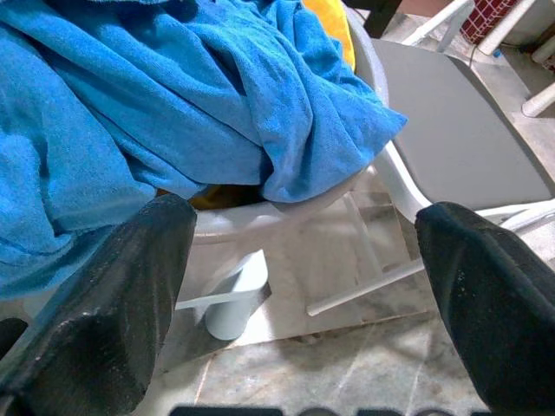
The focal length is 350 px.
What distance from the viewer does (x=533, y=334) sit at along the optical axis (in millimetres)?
60

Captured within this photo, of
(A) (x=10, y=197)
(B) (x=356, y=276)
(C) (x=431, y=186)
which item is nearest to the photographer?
(A) (x=10, y=197)

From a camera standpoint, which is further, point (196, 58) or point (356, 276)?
point (356, 276)

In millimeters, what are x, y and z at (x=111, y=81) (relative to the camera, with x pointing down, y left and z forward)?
(-43, 58, 123)

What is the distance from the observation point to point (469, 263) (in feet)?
0.250

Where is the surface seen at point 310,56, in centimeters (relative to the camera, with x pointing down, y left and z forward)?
(-9.3, -2.1, 22.2)

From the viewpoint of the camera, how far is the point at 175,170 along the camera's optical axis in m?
0.155

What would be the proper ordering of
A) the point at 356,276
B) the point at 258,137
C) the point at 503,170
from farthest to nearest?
the point at 356,276 → the point at 503,170 → the point at 258,137

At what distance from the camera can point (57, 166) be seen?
119mm

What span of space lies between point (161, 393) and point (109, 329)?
28.22 inches

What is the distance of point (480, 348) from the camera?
0.074 m

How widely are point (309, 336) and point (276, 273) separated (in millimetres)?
161

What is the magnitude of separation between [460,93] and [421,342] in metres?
0.586

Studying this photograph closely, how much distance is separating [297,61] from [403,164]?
0.386 meters

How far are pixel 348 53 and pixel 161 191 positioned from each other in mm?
225

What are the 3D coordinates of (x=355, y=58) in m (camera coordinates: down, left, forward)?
(-0.130, -0.069, 0.312)

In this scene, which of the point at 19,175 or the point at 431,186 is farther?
the point at 431,186

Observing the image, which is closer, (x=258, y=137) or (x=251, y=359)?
(x=258, y=137)

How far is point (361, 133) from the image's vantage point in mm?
199

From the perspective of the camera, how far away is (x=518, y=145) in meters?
0.673

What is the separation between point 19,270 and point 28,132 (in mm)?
48

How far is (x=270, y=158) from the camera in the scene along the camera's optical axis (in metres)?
0.163

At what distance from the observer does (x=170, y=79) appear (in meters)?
0.129
